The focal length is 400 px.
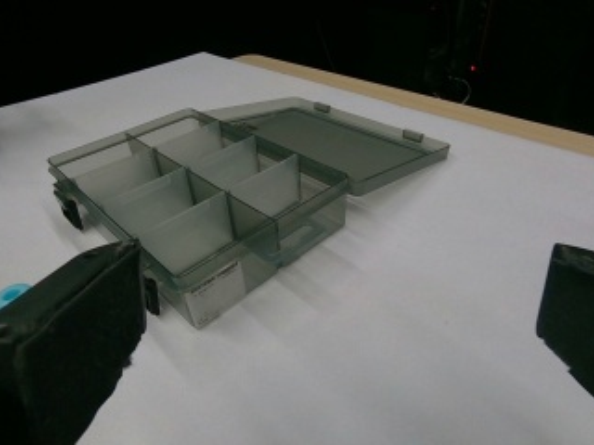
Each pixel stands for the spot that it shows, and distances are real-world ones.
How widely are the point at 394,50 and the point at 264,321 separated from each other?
1.415 metres

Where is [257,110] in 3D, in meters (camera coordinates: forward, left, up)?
(0.430, 0.042, 0.120)

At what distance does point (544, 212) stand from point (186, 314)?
24.9 cm

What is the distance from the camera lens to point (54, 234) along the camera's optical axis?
11.94 inches

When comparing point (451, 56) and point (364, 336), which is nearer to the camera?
point (364, 336)

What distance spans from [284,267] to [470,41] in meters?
1.498

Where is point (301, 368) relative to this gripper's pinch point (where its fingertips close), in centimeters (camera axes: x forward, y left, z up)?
(8.7, 0.7, -6.6)

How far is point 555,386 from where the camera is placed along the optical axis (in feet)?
0.591

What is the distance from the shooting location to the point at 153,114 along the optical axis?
0.486m

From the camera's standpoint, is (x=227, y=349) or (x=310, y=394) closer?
(x=310, y=394)

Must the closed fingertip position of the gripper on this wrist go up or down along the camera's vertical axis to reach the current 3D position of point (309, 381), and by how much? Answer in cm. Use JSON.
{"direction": "down", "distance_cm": 7.0}

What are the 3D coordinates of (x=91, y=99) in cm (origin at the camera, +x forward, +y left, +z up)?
(54.7, 27.8, 16.8)

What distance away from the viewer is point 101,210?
9.85 inches

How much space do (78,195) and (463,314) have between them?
0.256m

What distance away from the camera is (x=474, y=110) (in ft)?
1.571

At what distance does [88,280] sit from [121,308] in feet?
0.036

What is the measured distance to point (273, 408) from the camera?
0.601 feet

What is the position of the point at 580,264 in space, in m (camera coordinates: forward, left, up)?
(0.071, -0.051, -0.007)

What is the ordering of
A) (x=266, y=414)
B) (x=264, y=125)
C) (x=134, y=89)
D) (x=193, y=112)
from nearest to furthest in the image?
1. (x=266, y=414)
2. (x=193, y=112)
3. (x=264, y=125)
4. (x=134, y=89)

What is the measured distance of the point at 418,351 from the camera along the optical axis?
0.202 meters

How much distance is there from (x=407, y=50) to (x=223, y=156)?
4.215ft

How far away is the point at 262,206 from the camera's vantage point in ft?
0.939

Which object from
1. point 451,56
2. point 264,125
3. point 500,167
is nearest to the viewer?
point 500,167

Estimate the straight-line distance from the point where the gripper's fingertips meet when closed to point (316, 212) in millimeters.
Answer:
138

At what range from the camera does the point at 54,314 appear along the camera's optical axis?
0.061m

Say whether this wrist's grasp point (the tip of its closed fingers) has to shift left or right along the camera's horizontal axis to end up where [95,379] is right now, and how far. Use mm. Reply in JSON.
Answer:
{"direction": "left", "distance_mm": 45}

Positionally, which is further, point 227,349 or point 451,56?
point 451,56
